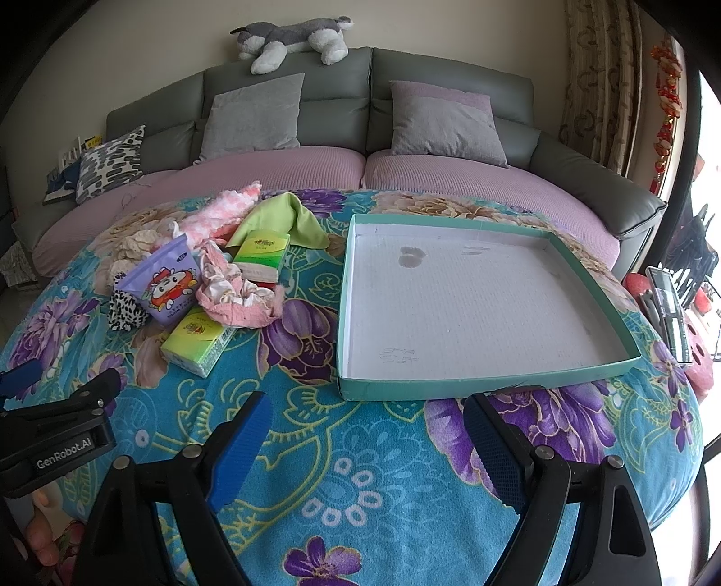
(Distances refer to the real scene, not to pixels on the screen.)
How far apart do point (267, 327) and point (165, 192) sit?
66.9 centimetres

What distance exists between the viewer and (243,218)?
294 millimetres

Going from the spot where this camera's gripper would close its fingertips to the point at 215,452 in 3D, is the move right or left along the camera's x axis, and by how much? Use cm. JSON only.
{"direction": "left", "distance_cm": 4.7}

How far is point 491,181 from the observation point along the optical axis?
1.987ft

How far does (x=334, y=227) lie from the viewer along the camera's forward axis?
365mm

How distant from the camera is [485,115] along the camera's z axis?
75.2 cm

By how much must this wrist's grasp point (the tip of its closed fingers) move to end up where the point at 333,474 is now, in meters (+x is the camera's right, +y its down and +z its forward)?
(-0.020, 0.057, 0.017)

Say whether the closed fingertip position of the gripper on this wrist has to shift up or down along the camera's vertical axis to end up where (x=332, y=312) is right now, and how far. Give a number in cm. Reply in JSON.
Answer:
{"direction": "up", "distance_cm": 4.2}

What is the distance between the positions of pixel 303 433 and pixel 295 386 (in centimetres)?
4.1

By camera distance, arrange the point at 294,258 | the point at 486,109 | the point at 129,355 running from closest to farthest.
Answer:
1. the point at 129,355
2. the point at 294,258
3. the point at 486,109

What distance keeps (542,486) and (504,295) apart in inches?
9.69

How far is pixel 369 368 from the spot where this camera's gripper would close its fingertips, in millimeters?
79

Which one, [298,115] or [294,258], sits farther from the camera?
[298,115]

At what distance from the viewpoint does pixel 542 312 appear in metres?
0.249

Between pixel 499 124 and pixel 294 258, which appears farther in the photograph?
pixel 499 124

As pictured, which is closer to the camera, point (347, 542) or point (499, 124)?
point (347, 542)

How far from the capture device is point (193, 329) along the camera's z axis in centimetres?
19.9

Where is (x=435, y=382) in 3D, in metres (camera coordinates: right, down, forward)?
(0.044, 0.041, 0.169)

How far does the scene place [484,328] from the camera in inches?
9.25

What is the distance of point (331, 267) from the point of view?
30.0cm

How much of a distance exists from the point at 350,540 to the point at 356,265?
255 millimetres

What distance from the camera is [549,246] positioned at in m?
0.332

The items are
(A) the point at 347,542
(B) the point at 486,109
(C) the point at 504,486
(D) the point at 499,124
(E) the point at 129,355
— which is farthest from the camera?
(D) the point at 499,124

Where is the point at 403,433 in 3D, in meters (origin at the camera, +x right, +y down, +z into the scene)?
(0.024, 0.075, 0.168)

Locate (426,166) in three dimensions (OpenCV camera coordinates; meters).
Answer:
(0.165, -0.410, 0.656)

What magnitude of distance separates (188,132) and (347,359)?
1.359 metres

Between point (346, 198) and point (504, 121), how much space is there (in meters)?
1.011
